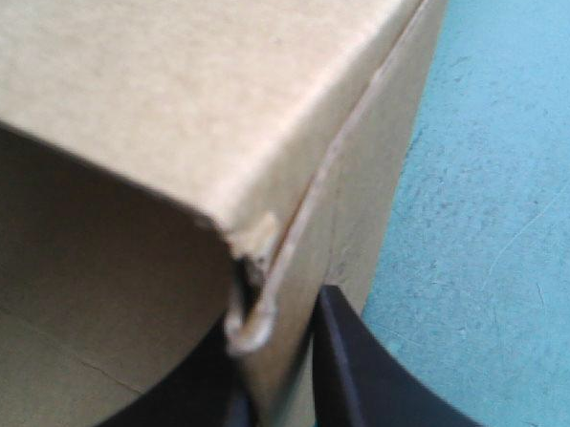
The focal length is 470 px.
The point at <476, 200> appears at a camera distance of 28cm.
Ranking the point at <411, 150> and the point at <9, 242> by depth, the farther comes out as the point at <411, 150>.
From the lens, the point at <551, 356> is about 24cm away.
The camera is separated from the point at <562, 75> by 33cm.
